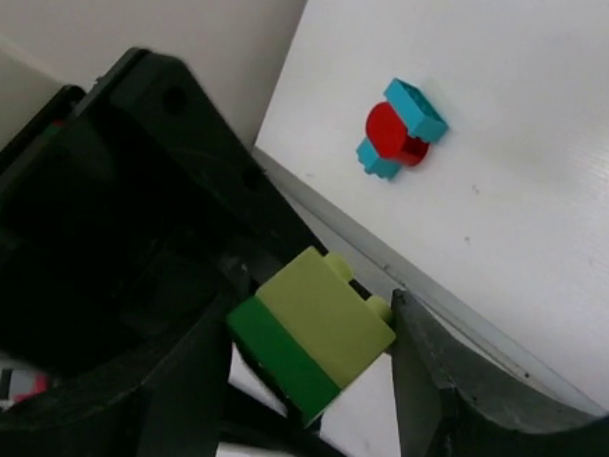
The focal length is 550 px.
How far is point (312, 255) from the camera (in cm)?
13.5
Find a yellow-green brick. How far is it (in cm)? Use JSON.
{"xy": [342, 330], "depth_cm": 13.0}
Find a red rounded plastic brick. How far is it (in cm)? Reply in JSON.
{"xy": [386, 130], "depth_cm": 49.7}
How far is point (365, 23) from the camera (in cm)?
60.2
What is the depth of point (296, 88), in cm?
69.9
